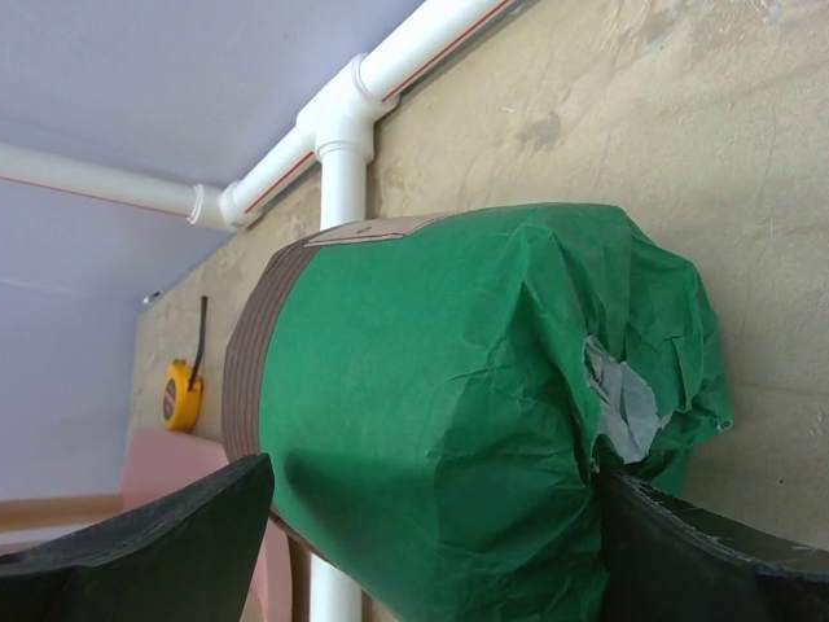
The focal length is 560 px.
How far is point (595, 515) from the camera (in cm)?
11.1
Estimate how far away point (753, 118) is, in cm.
16.7
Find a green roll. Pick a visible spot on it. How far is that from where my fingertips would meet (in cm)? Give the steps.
Where the fingertips would meet: at (414, 457), depth: about 14.6 cm
Green roll: at (476, 350), depth: about 9.9 cm
Forward = object depth - fingertip depth = 9.9 - 14.6 = -4.7 cm
Right of the fingertips: about 1.2 cm
Down from the fingertips: about -3.0 cm
Straight-line distance = sqrt(forward^2 + right^2 + down^2) = sqrt((-4.7)^2 + 1.2^2 + (-3.0)^2) = 5.7 cm
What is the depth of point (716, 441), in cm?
16.4
